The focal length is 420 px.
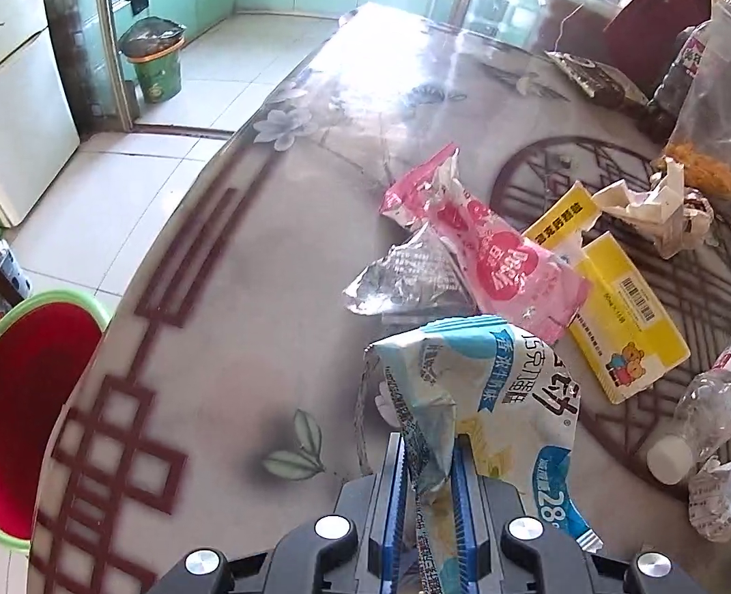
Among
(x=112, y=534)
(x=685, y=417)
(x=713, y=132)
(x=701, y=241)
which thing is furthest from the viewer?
(x=713, y=132)

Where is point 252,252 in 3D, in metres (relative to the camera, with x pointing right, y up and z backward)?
(-0.079, 0.031, -0.285)

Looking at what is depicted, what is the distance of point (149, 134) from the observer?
149.4 cm

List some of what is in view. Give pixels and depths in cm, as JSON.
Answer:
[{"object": "patterned table", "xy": [238, 309], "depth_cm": 26.0}]

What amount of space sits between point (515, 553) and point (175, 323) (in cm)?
24.1

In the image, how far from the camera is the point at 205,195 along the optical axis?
311 mm

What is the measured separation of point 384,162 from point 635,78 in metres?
0.984

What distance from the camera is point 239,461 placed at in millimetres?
210

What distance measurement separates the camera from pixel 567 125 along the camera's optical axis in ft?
1.443

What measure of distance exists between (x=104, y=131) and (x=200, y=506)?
1913mm

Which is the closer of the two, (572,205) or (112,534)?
(112,534)

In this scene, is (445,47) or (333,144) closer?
(333,144)

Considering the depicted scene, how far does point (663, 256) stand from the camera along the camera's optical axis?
1.088 feet

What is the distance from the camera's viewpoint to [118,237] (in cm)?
120.6

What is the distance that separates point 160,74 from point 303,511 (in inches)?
76.93

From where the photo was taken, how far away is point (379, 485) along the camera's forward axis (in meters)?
0.090

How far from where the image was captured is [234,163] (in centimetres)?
33.2

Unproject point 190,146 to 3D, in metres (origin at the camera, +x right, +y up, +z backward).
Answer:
(-0.691, 0.590, -1.459)
